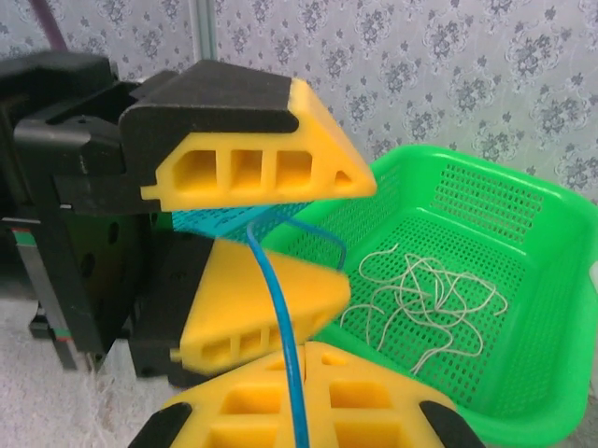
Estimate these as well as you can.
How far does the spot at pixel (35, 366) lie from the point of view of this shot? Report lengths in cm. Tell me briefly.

Depth: 32.9 cm.

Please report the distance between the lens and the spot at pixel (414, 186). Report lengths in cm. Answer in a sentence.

I'd say 53.6 cm.

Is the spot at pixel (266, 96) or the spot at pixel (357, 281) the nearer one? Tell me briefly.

The spot at pixel (266, 96).

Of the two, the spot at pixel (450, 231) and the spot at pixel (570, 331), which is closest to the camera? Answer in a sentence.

It's the spot at pixel (570, 331).

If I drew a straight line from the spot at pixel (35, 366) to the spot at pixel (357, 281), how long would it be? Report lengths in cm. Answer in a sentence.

It comes to 33.0 cm.

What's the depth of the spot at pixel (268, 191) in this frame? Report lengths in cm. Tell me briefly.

Roughly 9.0 cm.

